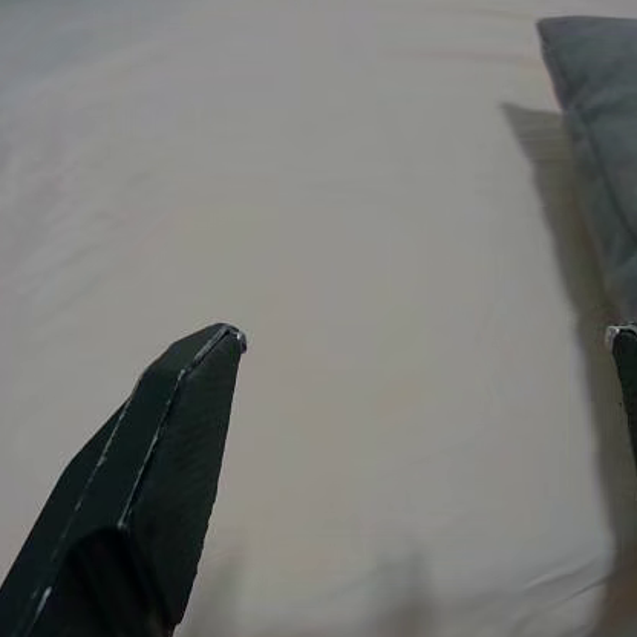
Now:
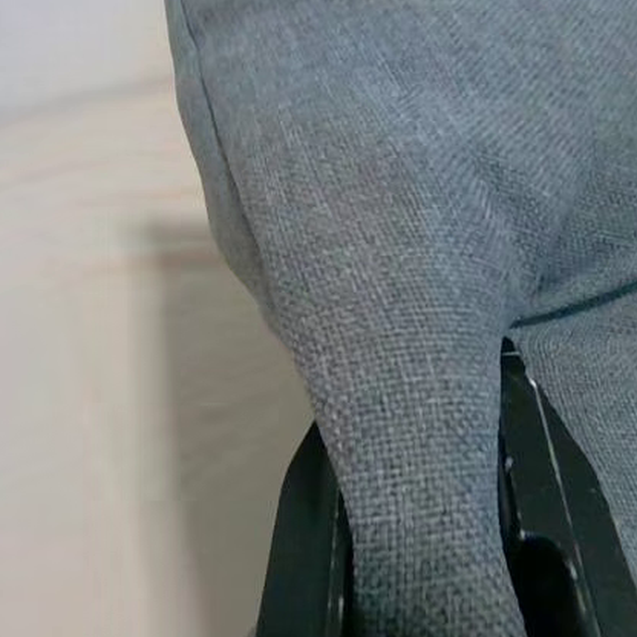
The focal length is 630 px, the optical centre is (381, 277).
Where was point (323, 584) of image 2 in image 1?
on the gripper
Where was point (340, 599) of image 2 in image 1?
on the gripper
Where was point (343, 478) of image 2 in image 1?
moved
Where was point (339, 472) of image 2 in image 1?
moved
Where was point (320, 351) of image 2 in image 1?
moved
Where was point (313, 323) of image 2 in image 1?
moved
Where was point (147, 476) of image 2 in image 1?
[423, 194]
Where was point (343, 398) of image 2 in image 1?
moved
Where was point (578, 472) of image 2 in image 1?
on the gripper
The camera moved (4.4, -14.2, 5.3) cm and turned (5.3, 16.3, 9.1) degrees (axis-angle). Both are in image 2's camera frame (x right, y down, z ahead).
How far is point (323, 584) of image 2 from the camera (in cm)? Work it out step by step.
Same point in image 1: it moves with the camera, so can't triangulate
Depth ≈ 6.0 cm
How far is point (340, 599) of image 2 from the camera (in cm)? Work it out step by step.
Same point in image 1: it moves with the camera, so can't triangulate
Depth ≈ 6.0 cm
